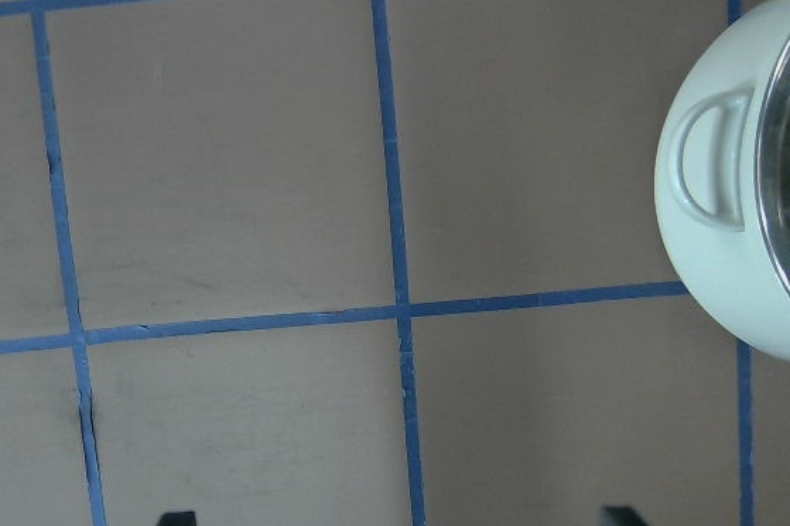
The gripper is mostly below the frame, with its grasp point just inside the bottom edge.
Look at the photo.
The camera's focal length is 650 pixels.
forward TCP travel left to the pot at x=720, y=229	19.0 cm
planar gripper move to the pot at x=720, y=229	right: 18.6 cm; up: 6.9 cm
